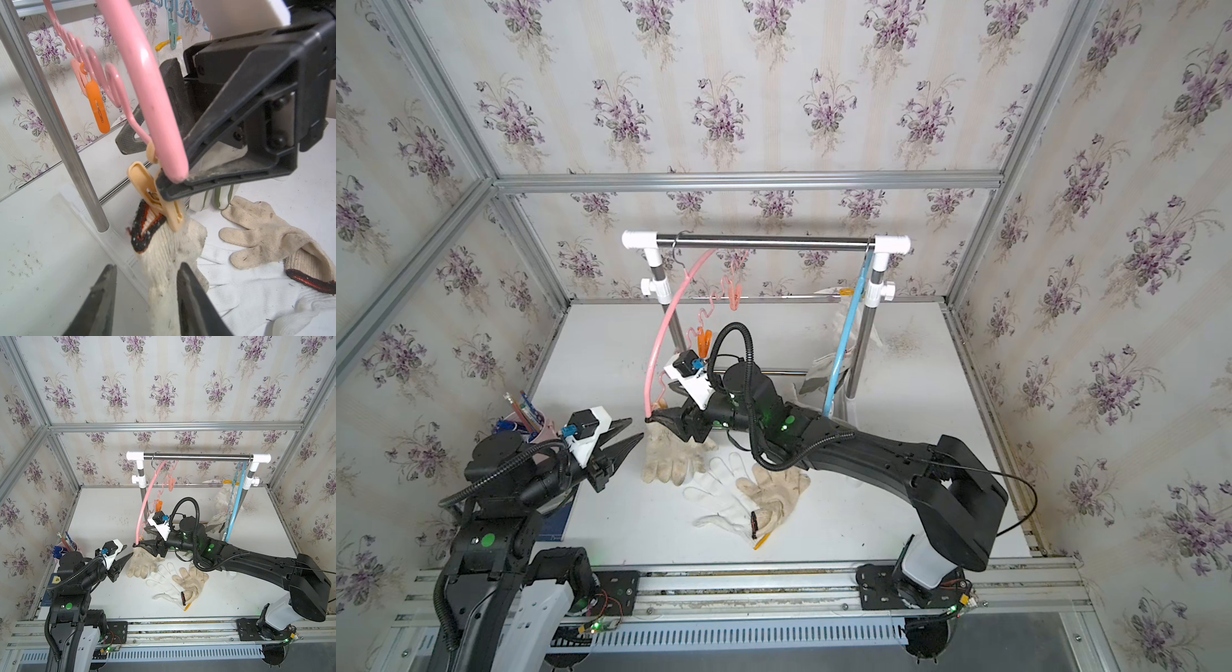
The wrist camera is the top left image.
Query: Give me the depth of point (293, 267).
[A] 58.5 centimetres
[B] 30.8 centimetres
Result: [B] 30.8 centimetres
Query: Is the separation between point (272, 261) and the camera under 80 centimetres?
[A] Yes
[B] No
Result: [A] Yes
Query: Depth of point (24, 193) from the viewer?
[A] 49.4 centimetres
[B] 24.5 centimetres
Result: [A] 49.4 centimetres
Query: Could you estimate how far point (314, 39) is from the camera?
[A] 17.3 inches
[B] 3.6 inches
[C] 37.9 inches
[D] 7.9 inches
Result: [B] 3.6 inches
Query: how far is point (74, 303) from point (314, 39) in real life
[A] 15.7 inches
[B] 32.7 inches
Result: [A] 15.7 inches
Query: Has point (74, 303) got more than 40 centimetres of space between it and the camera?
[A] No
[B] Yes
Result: [A] No
